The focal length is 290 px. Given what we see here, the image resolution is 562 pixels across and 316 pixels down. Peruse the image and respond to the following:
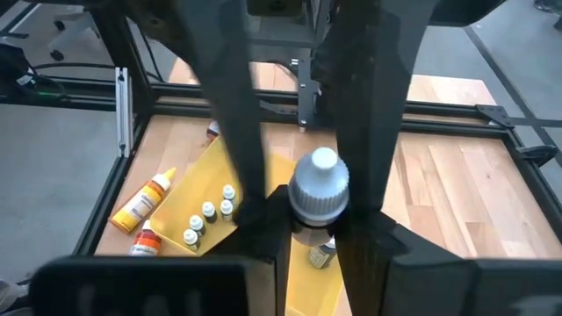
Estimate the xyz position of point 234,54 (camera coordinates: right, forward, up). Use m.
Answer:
(-0.011, 0.068, 0.024)

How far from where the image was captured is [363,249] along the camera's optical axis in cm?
7.2

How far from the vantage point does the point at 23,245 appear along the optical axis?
120.4 centimetres

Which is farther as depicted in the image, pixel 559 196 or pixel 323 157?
pixel 559 196

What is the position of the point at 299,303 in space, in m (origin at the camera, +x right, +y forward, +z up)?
(0.025, 0.375, -0.195)

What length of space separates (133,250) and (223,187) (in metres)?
0.16

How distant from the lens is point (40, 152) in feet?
4.90

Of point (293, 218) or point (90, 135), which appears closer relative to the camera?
point (293, 218)

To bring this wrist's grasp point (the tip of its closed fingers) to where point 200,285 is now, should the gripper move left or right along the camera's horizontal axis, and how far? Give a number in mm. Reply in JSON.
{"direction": "left", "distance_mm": 20}

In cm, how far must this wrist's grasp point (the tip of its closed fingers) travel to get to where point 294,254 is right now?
32.9

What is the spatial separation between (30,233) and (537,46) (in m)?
3.83

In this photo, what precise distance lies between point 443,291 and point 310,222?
0.148 ft

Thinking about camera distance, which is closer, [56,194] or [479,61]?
[56,194]

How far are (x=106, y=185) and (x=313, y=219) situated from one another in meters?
0.48

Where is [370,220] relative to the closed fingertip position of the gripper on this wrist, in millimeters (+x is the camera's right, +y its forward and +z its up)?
(14, -32, 1)

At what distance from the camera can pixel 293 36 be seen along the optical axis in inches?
73.72

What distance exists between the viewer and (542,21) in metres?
2.79

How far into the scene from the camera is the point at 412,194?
0.49 metres

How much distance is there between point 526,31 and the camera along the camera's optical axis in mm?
2645

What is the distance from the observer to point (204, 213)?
0.41m

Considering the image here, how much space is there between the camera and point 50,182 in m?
1.39

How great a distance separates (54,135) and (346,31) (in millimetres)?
1947

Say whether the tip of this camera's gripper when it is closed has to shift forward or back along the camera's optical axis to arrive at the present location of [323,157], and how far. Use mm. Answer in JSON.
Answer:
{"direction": "back", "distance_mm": 32}

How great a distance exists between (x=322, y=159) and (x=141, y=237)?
379mm

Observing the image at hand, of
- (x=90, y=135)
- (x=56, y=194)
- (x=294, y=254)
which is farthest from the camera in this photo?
(x=90, y=135)

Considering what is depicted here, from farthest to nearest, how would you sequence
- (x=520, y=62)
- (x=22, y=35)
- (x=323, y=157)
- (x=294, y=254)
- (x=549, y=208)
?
(x=520, y=62) → (x=22, y=35) → (x=549, y=208) → (x=294, y=254) → (x=323, y=157)

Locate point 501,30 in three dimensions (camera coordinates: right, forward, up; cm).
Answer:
(207.6, 263.6, 118.1)
